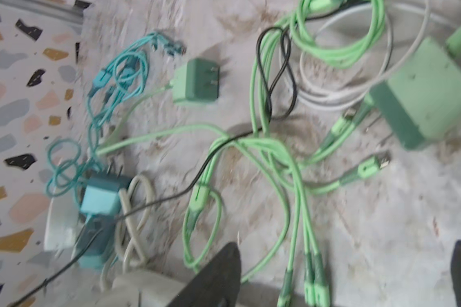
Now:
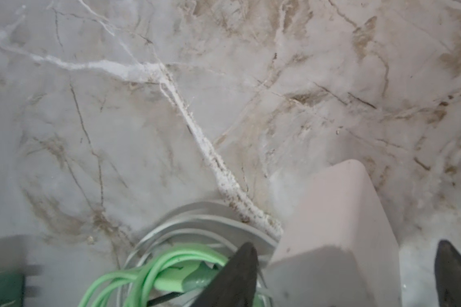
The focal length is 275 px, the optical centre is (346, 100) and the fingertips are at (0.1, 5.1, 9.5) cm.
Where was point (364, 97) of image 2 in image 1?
out of view
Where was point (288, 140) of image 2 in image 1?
out of view
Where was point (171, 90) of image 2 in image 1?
out of view
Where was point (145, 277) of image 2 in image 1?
[303, 2]
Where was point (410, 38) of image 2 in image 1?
out of view
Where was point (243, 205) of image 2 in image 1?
out of view
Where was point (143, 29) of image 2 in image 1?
out of view
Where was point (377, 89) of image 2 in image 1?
out of view
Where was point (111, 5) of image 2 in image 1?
out of view
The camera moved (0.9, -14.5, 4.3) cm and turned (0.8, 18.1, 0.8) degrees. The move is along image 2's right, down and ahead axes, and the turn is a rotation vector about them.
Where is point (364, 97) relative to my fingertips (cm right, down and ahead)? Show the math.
Same point in image 1: out of view, so can't triangulate
Depth ≈ 14.3 cm
Right of the camera = (x − centre x) × depth / focal length = (364 − 346) × 14.3 / 275 = 0.9 cm
Down from the camera = (y − centre y) × depth / focal length = (97 − 100) × 14.3 / 275 = -0.2 cm
From the fingertips = (right, down, depth) − fingertips = (0.9, -0.2, 14.3) − (0.1, 5.1, 9.5) = (0.8, -5.3, 4.8) cm
Between the fingers? no
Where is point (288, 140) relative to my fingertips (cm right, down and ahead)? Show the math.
Same point in image 1: out of view, so can't triangulate
Depth ≈ 15.2 cm
Right of the camera = (x − centre x) × depth / focal length = (288 − 346) × 15.2 / 275 = -3.2 cm
Down from the camera = (y − centre y) × depth / focal length = (140 − 100) × 15.2 / 275 = 2.2 cm
From the fingertips = (right, down, depth) − fingertips = (-3.2, 2.2, 15.2) − (0.1, 5.1, 9.5) = (-3.3, -2.9, 5.7) cm
Between the fingers? no
